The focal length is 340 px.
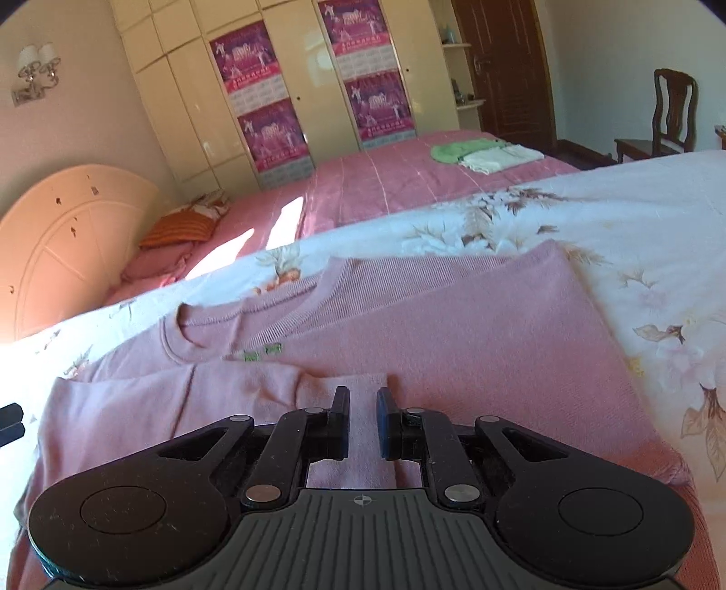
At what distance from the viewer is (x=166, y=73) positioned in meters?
1.53

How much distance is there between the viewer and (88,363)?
305mm

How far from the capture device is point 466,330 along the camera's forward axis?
199 millimetres

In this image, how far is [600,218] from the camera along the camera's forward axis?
247 mm

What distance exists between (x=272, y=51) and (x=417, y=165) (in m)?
1.39

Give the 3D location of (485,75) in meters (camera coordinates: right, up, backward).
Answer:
(1.017, 1.995, -2.174)

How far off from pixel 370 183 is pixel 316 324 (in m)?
1.08

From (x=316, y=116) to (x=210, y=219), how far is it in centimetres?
103.0

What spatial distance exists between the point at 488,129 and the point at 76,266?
9.908ft

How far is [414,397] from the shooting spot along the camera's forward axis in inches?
6.92

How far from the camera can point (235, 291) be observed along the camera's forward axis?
12.50 inches

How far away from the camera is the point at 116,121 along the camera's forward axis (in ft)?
4.43

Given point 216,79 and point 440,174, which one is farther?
point 216,79

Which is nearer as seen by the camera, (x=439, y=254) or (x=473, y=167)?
(x=439, y=254)

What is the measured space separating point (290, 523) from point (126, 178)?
2004mm

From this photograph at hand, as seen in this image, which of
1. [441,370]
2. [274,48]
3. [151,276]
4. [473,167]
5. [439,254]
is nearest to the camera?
[441,370]

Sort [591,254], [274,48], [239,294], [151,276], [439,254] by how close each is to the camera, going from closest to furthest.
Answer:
[591,254], [439,254], [239,294], [151,276], [274,48]

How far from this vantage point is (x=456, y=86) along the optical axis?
2180 mm

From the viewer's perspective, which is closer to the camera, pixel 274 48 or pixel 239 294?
pixel 239 294

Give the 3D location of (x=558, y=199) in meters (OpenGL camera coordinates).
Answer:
(0.198, 0.117, -0.289)

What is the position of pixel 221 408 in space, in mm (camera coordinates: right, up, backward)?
(-93, -61, -203)

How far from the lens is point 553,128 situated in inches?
98.09

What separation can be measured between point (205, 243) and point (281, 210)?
15.01 inches
